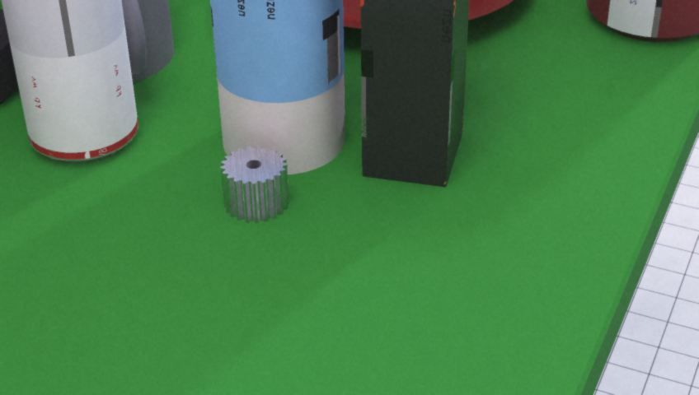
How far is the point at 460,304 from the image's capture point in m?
0.511

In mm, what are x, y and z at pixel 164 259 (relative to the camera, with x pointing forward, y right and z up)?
(537, -80, -27)

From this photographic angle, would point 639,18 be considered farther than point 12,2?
Yes

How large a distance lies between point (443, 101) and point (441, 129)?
15 millimetres

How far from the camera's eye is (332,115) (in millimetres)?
582

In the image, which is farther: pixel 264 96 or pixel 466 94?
pixel 466 94

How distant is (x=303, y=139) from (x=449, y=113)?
0.071 metres

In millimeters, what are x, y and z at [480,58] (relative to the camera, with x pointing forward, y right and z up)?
(672, 71, 75)

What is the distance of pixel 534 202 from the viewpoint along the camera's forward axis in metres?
0.567

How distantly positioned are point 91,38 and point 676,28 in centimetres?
31.4

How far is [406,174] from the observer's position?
57.7 cm

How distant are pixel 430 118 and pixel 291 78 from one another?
6.5cm

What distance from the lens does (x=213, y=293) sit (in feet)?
1.702

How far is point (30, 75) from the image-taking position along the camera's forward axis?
1.864 ft

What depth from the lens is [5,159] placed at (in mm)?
600

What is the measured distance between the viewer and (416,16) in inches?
20.77

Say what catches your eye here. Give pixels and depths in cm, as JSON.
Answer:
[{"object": "gear", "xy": [255, 183], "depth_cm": 54.4}]

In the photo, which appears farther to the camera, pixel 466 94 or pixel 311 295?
pixel 466 94
